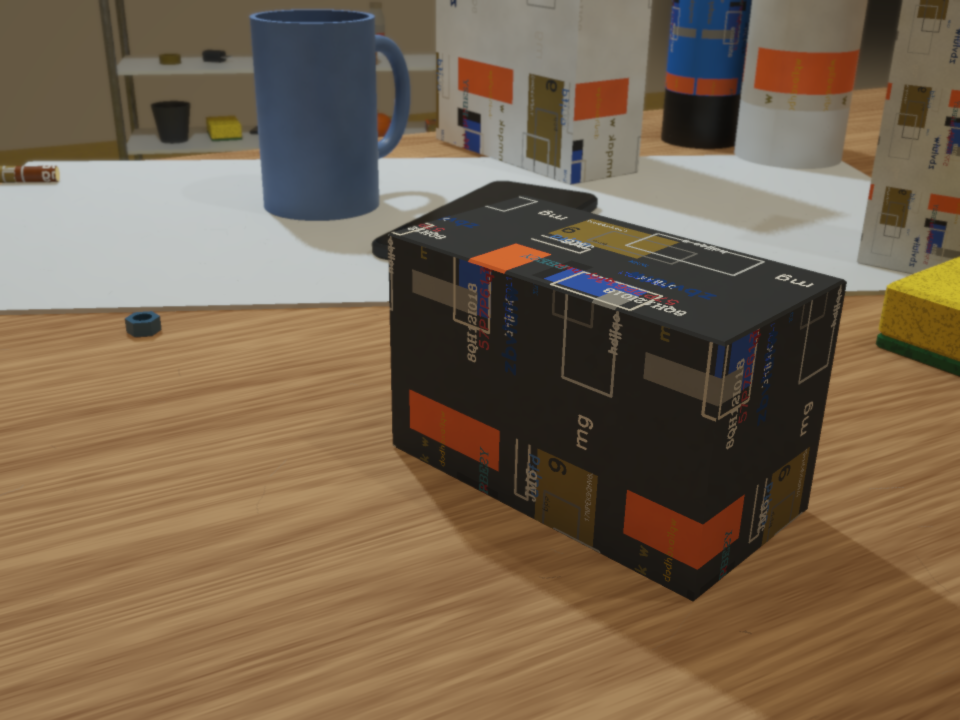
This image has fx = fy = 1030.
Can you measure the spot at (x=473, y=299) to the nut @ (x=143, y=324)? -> ~19.5 cm
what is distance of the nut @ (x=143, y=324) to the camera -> ~44.2 cm
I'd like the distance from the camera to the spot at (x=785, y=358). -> ~28.0 cm
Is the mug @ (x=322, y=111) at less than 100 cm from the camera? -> yes
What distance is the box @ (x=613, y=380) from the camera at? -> ~28.0 cm
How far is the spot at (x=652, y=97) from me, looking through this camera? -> ~601.1 cm
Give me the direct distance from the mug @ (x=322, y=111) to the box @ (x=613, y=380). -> ~34.4 cm
